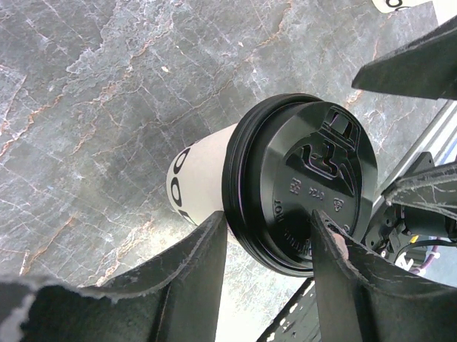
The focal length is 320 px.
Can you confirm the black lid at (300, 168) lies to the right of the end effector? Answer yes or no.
Yes.
